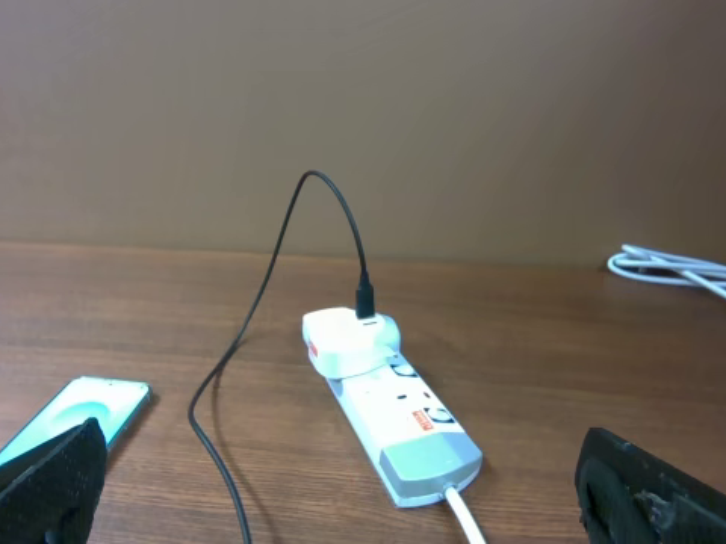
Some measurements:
Q1. How much distance separates the camera from the spot at (312, 133)?
A1. 587 mm

Q2. How much distance separates the camera from the spot at (701, 508)?
A2. 66 mm

Q3. How much distance separates the camera from the spot at (480, 360)?
A3. 450 mm

Q4. How much distance separates the camera from the spot at (351, 171)?
A4. 607 mm

Q5. How much distance separates the camera from the spot at (280, 218)?
A5. 633 mm

Q6. How much distance separates the camera from the spot at (378, 265)?
A6. 628 mm

Q7. How far from the camera would you say the spot at (516, 189) is?
A7. 617 mm

